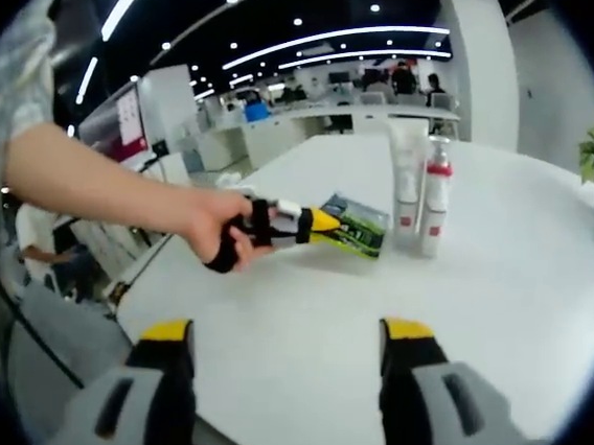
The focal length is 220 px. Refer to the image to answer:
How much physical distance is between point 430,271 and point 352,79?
5.731m

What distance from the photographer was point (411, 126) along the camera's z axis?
0.793 feet

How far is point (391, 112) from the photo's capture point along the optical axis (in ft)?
6.497

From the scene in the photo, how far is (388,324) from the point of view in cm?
9.1

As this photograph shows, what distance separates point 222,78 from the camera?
4.506 m

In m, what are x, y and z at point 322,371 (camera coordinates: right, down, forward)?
(0.027, 0.148, 0.181)

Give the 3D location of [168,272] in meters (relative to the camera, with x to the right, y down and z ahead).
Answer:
(-0.239, 0.093, 0.353)

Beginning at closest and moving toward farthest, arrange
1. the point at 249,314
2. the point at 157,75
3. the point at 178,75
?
1. the point at 249,314
2. the point at 157,75
3. the point at 178,75

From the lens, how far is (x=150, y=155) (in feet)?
1.487

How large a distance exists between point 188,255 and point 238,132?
378.7 centimetres

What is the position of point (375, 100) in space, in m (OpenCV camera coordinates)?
(1.204, -1.827, 2.777)

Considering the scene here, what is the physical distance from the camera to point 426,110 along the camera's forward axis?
210.7 centimetres

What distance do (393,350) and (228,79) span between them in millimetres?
6162

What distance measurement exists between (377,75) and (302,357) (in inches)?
199.33

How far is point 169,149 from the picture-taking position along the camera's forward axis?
3.694 meters

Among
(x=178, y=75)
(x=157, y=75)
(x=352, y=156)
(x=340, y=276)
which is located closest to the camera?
(x=340, y=276)

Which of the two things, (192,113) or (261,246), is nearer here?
(261,246)

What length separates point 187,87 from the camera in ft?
12.020

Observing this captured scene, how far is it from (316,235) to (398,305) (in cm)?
14.5

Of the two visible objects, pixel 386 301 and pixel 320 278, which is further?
pixel 320 278

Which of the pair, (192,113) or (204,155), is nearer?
(204,155)

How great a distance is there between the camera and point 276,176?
0.673m

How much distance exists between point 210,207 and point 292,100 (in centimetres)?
560.7
